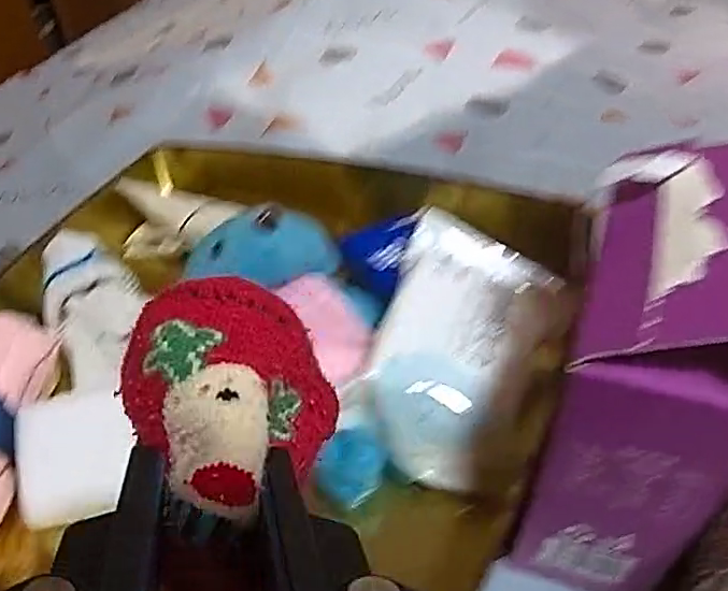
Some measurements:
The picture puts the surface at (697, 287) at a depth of 15.6 cm.
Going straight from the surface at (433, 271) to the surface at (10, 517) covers 22.1 cm.
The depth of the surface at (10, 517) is 25.8 cm.
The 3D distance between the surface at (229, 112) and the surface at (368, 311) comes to 29.8 cm.
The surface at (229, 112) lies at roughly 53.3 cm from the camera.
